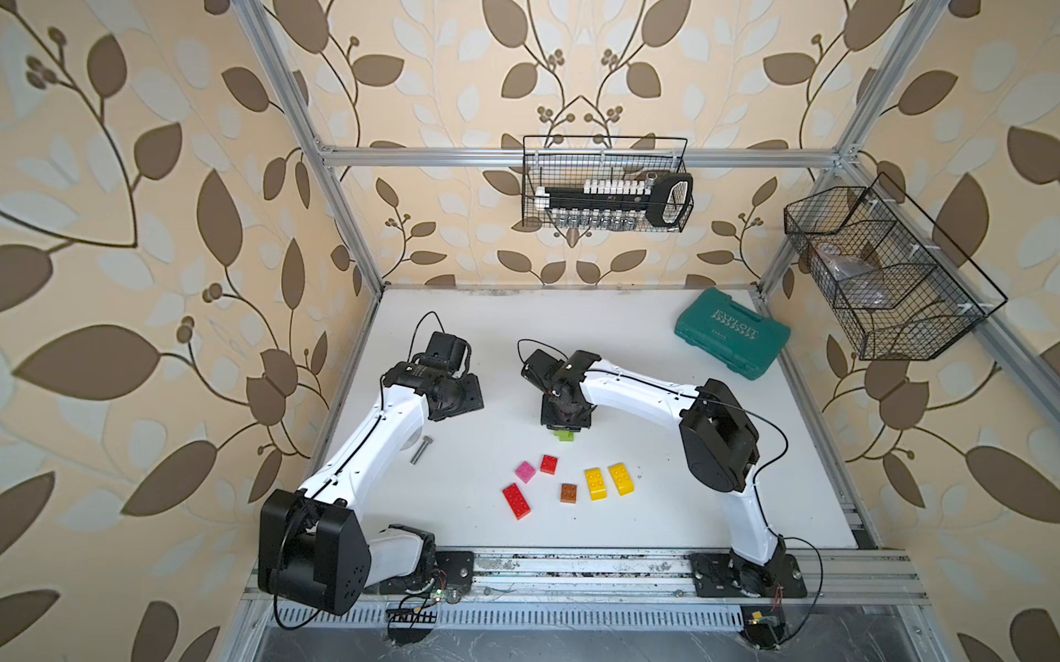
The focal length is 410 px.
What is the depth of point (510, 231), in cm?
110.6
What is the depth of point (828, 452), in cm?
94.8
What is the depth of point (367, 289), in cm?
123.3
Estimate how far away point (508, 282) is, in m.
1.253
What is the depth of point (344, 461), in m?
0.458
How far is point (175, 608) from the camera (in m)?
0.610
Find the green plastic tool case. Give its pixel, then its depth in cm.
(736, 336), 105.1 cm
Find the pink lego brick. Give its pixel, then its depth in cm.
(525, 472), 86.5 cm
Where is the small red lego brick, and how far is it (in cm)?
(548, 464), 87.1 cm
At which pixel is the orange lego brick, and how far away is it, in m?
(568, 492), 0.835 m
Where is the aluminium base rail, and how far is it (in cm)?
(514, 590), 74.3 cm
